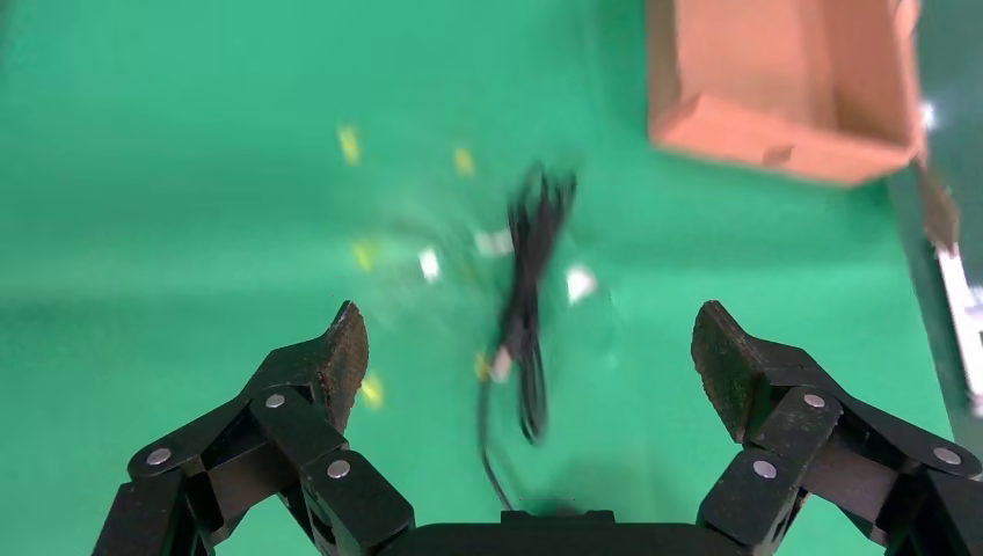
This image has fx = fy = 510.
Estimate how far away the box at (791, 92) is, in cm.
37.3
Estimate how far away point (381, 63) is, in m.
0.31
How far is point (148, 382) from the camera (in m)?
0.24
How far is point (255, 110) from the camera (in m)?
0.28
